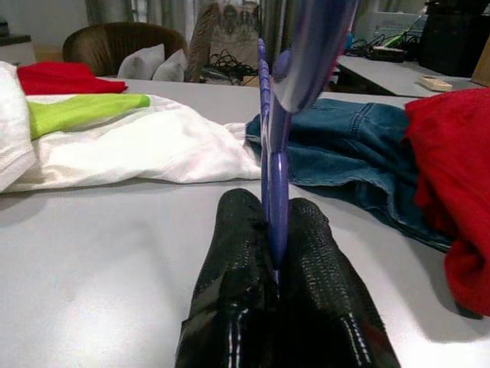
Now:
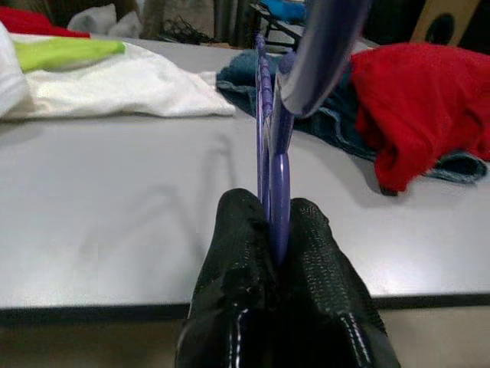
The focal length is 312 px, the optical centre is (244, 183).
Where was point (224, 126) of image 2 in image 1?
hidden
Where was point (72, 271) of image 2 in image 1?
out of view
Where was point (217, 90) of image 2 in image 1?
[246, 145]
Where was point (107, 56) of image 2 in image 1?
[130, 111]
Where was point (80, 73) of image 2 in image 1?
[100, 131]
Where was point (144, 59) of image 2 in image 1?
[169, 111]
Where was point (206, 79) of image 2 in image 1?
[234, 132]
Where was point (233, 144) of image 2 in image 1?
hidden
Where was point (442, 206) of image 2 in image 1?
out of view
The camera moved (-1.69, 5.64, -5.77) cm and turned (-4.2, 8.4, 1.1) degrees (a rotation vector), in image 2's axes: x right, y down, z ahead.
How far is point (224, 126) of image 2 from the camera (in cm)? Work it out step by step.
Same point in image 1: hidden, so can't triangulate
Depth ≈ 37.3 cm
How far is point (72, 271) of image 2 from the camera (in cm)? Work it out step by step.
Same point in image 1: out of view, so can't triangulate
Depth ≈ 17.7 cm
